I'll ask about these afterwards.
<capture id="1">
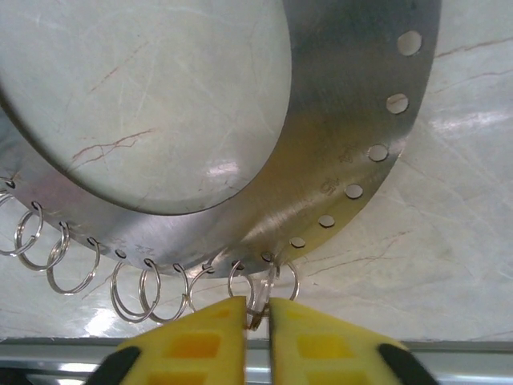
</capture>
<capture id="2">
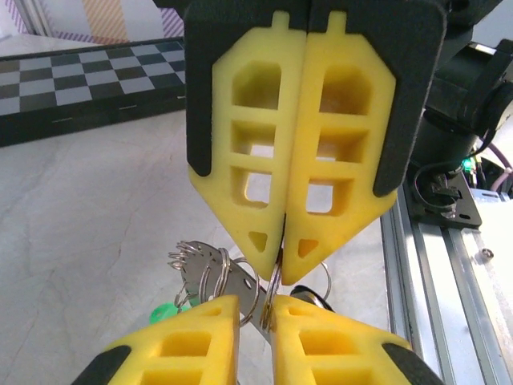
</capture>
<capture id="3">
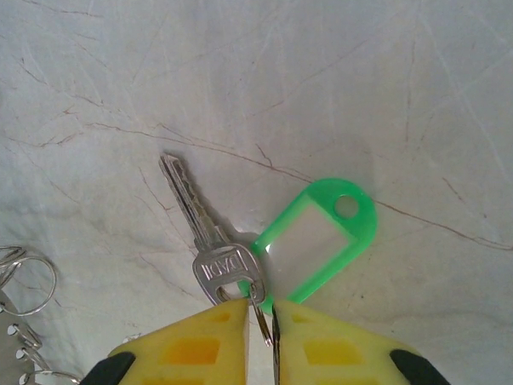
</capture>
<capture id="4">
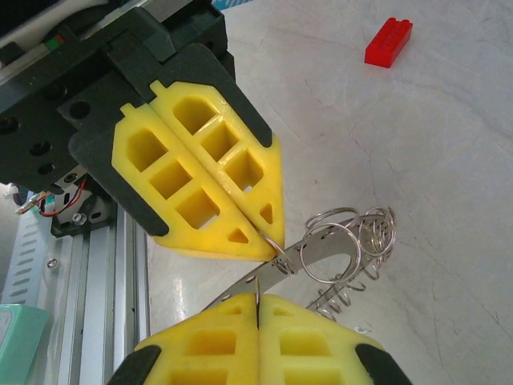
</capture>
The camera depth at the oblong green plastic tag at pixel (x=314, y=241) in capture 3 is 93 millimetres.
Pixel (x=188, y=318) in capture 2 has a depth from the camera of 76 millimetres.
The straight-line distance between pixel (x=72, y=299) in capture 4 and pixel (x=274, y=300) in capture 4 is 276 millimetres.
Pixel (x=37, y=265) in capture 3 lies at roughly 140 millimetres from the camera.
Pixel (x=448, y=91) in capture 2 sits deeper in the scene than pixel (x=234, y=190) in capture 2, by 212 millimetres.
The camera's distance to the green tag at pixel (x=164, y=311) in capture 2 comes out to 230 millimetres.
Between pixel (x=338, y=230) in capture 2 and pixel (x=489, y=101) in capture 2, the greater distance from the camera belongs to pixel (x=489, y=101) in capture 2.
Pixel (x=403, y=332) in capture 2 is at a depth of 241 millimetres.
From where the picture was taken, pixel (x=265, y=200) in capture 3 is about 96 millimetres away.
